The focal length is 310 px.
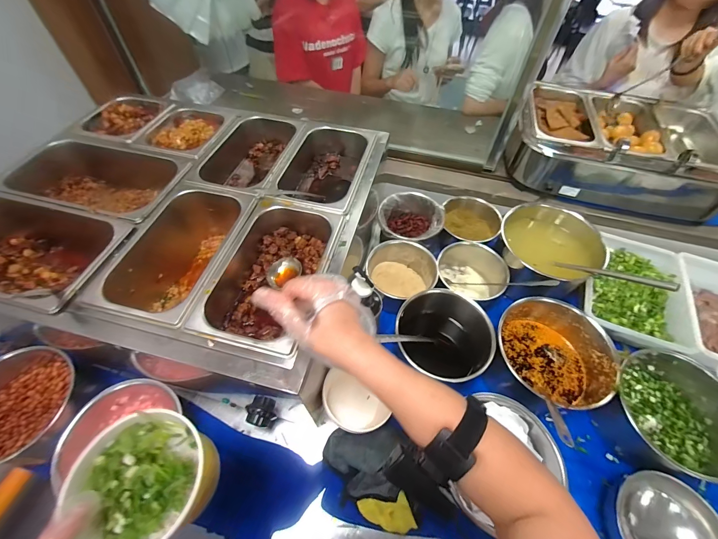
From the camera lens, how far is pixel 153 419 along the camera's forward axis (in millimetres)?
323

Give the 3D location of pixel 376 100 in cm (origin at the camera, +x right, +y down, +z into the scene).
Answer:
(7.0, -65.8, 122.5)

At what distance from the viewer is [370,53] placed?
1279 mm

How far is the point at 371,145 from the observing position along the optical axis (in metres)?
0.656

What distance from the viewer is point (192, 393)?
596mm

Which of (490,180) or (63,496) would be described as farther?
(490,180)

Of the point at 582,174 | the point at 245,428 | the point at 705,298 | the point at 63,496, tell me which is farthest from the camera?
the point at 582,174

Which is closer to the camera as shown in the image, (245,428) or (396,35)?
(245,428)

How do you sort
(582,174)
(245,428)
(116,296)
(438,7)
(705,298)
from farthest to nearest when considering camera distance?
(438,7) → (582,174) → (705,298) → (245,428) → (116,296)

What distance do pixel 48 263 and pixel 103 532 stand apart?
1.661 ft

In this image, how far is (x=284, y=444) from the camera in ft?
1.823

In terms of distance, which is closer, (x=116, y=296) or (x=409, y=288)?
(x=116, y=296)

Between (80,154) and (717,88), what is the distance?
5.914 ft

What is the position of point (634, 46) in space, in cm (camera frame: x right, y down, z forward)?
(87.7, -71.1, 100.1)

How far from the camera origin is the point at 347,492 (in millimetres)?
504

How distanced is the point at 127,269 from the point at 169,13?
2.745 ft

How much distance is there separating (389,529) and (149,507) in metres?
0.363

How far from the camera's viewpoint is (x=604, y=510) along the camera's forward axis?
1.649 feet

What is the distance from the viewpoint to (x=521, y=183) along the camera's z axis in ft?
3.083

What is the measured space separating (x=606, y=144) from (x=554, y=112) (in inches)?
7.34

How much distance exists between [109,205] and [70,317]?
12.33 inches

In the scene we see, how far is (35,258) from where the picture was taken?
0.557m

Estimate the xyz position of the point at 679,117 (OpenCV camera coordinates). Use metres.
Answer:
(0.978, -0.463, 0.957)
